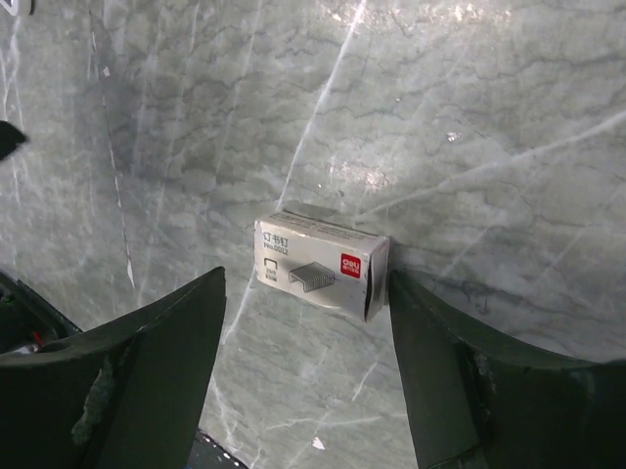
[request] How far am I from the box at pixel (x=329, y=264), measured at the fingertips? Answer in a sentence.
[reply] It measures 0.5 inches.
